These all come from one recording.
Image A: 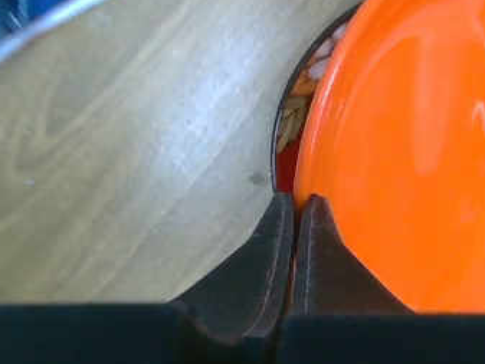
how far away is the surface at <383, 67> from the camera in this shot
16.7 centimeters.

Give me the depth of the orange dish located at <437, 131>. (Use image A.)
18.7 centimeters.

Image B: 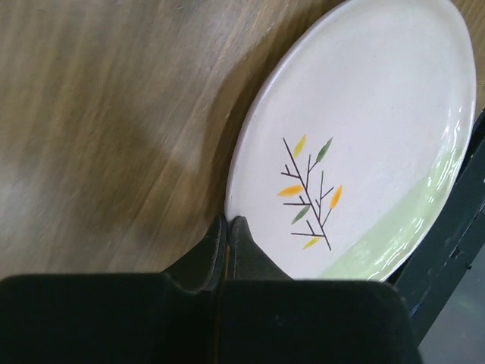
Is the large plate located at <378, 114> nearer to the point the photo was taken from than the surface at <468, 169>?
Yes.

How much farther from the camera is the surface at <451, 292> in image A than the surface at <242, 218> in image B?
6.9 centimeters.

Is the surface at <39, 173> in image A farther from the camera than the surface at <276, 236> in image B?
Yes.

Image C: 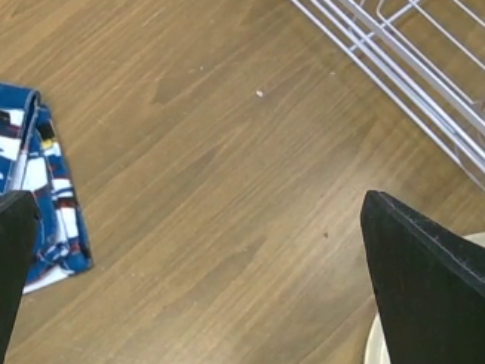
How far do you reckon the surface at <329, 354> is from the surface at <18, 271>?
32.8 centimeters.

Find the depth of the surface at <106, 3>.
53.5 centimeters.

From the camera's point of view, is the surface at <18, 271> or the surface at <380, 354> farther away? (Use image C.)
The surface at <380, 354>.

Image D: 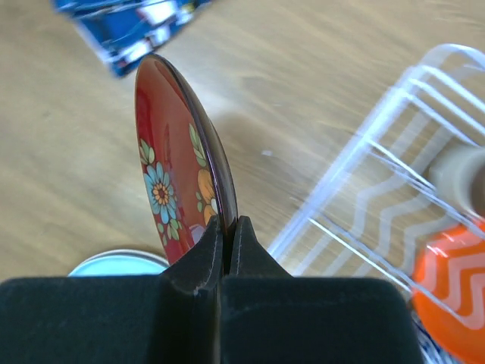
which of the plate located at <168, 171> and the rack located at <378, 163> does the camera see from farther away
The rack.

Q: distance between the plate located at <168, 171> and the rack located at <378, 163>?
25.5 centimeters.

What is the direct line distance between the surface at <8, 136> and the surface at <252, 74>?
31.9 centimeters.

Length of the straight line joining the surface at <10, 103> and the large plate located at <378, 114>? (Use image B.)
18.3 centimeters.

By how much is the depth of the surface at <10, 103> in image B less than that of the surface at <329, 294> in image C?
33.5 centimeters.

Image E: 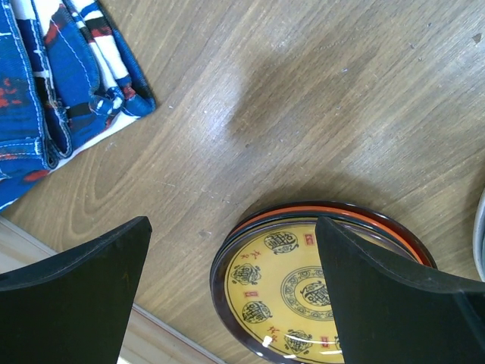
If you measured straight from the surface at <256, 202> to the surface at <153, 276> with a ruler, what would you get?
14.1 centimeters.

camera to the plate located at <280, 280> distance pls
22.0 centimeters.

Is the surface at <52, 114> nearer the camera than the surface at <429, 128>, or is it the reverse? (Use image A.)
The surface at <429, 128>.

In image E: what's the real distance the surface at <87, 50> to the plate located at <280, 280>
20.1 centimeters.

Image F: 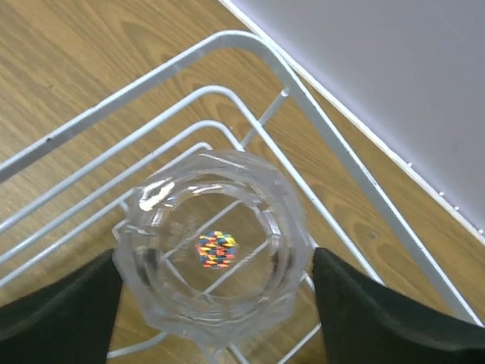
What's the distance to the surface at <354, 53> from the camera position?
27.3 centimeters.

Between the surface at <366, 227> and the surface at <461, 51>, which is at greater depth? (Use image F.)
The surface at <366, 227>.

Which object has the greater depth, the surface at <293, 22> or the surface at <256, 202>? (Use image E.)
The surface at <256, 202>.

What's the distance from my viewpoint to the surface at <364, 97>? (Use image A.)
16.7 centimeters.

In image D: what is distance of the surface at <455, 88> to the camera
33.4 centimeters.

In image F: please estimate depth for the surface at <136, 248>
13.4 centimeters.

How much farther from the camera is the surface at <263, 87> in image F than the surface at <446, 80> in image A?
11.2 centimeters.

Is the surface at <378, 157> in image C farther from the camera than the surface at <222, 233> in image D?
Yes.

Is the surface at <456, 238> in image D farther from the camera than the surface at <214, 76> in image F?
Yes.

